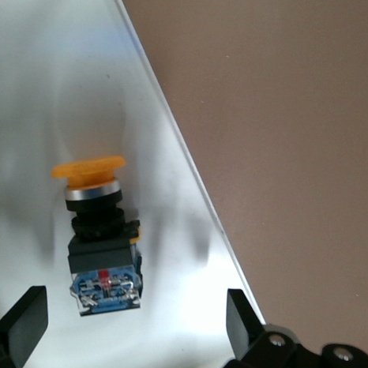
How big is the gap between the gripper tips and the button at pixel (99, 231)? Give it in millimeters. 41 millimeters
